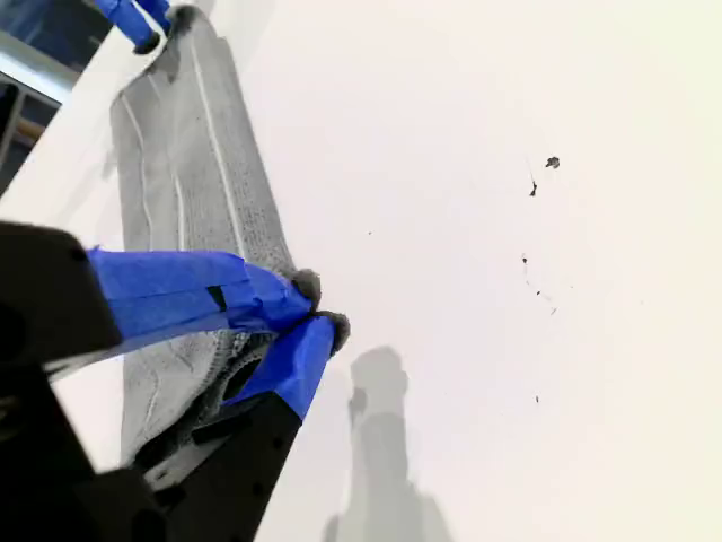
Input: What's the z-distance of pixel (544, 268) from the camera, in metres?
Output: 0.143 m
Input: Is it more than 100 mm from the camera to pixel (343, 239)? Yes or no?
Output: yes
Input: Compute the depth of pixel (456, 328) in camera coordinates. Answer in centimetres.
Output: 15.4 cm
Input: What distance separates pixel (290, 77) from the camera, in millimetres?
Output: 273 mm
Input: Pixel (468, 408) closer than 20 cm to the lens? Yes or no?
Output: yes
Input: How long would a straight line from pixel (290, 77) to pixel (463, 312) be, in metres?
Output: 0.180 m
